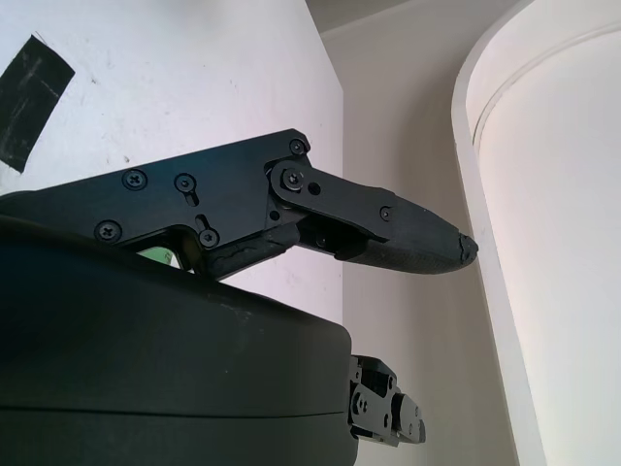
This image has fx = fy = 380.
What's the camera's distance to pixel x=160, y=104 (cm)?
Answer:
Its depth is about 33.2 centimetres.
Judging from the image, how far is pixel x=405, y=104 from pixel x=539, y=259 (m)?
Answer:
I'd say 0.513 metres.
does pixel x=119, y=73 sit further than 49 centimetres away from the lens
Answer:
nope
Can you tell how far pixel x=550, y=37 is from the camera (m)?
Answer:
I'd say 0.941 metres.
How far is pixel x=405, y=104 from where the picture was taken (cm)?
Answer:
About 100.9 centimetres from the camera.
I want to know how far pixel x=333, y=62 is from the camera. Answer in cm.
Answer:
I'd estimate 115.4 centimetres.
